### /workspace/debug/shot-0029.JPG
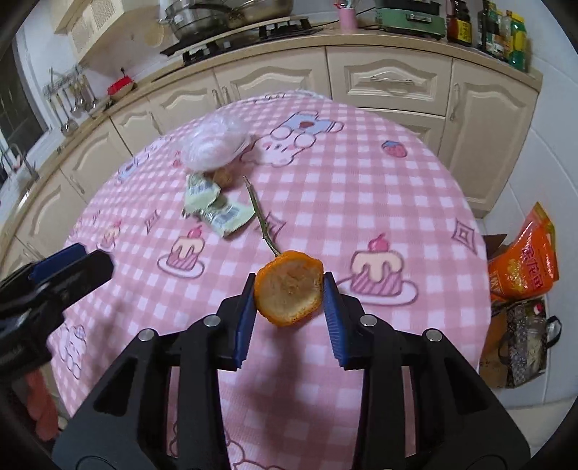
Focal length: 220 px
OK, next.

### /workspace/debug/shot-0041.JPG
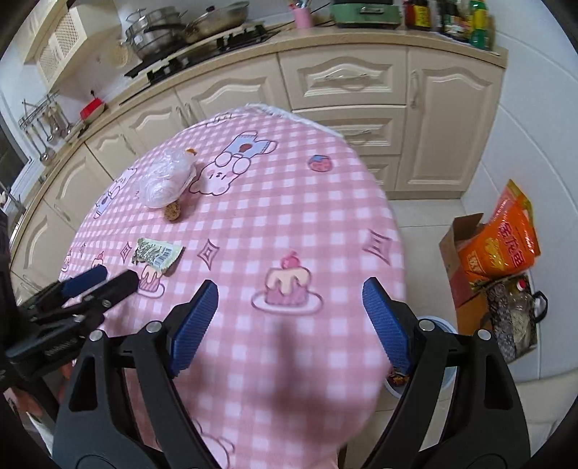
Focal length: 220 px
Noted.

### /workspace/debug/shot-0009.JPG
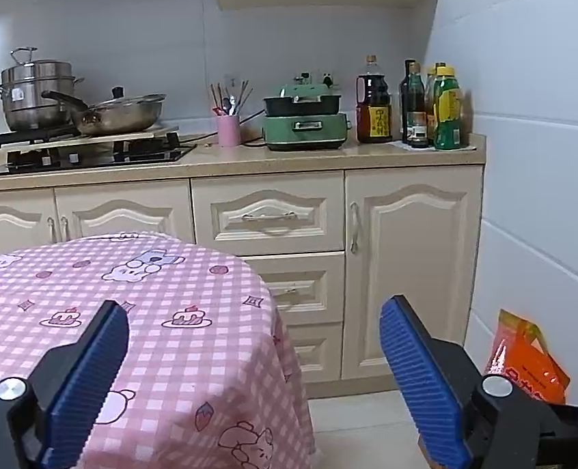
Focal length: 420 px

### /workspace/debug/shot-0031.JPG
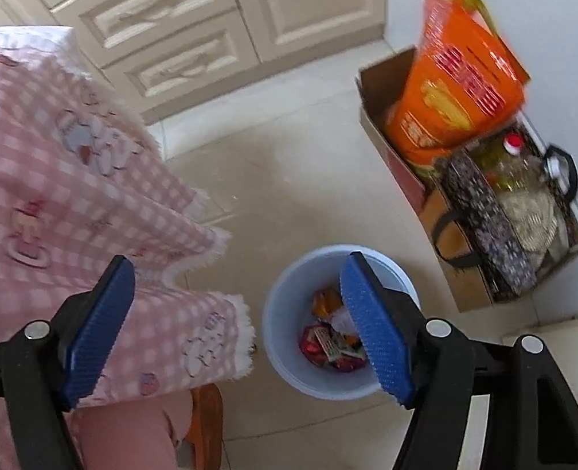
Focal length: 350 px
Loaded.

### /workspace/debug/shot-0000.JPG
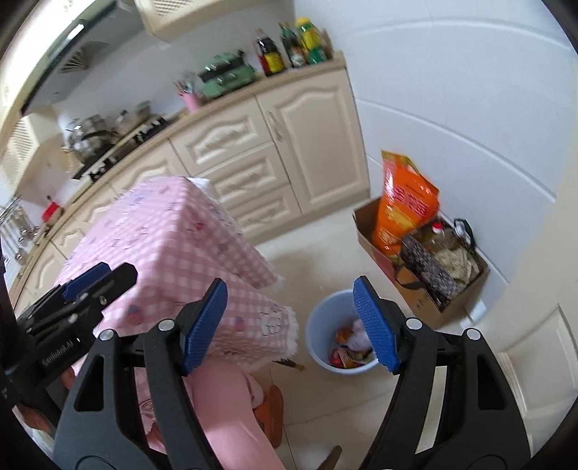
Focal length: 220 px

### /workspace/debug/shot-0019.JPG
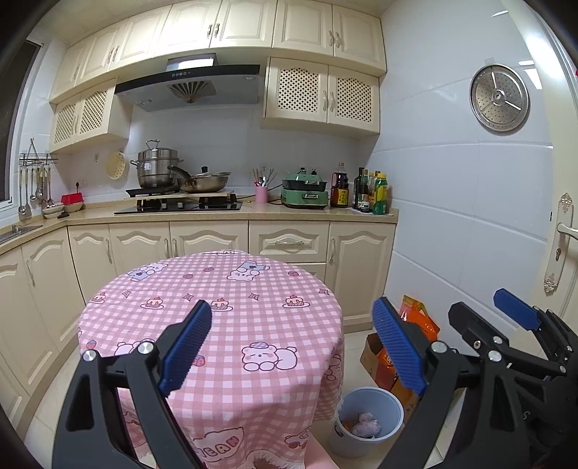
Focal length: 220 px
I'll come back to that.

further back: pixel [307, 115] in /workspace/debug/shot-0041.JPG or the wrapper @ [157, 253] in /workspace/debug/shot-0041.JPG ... Pixel [307, 115] in /workspace/debug/shot-0041.JPG
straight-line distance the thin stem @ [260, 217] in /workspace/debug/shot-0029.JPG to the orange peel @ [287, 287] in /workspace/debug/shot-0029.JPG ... 0.083 m
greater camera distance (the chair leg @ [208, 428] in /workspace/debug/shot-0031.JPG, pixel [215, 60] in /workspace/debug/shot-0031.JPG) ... Pixel [215, 60] in /workspace/debug/shot-0031.JPG
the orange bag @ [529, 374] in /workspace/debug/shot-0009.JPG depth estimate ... 0.831 m
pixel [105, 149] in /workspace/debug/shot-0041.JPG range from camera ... 0.882 m
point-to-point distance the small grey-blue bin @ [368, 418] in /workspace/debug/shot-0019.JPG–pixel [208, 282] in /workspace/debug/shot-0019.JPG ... 0.798 m
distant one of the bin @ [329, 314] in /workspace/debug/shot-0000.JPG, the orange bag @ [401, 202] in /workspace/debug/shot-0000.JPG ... The orange bag
